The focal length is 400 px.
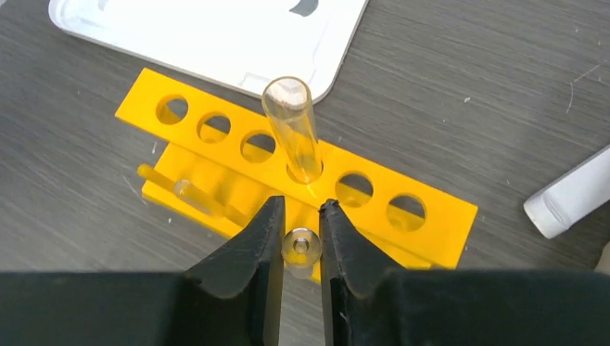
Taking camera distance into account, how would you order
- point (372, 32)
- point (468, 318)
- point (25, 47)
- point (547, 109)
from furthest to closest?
point (25, 47) → point (372, 32) → point (547, 109) → point (468, 318)

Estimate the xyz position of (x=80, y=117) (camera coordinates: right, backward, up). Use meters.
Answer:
(-0.206, -0.366, 0.051)

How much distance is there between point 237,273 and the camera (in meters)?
0.08

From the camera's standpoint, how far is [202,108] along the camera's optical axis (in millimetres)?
256

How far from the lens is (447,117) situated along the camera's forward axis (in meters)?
0.33

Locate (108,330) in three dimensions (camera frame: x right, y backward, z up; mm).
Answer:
(-15, -32, -12)

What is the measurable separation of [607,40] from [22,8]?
0.56m

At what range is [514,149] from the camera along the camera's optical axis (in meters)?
0.32

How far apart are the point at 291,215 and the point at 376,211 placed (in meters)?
0.09

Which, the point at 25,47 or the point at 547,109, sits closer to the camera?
the point at 547,109

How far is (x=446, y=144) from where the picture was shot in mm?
326

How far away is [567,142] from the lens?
0.32 m

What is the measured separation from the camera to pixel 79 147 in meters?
0.36

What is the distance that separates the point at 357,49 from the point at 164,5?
7.68 inches

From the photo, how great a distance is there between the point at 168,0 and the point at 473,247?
0.36m

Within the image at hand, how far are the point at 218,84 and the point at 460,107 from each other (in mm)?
212

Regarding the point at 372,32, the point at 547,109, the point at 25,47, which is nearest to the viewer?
the point at 547,109

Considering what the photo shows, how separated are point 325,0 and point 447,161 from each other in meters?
0.19

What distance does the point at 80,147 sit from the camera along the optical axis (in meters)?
0.36

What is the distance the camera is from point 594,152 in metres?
0.31

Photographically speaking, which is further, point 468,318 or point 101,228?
point 101,228

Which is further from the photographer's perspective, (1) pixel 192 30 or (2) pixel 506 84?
(1) pixel 192 30

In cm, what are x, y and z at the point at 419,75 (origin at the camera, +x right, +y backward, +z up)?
(10.0, -34.5, 8.5)
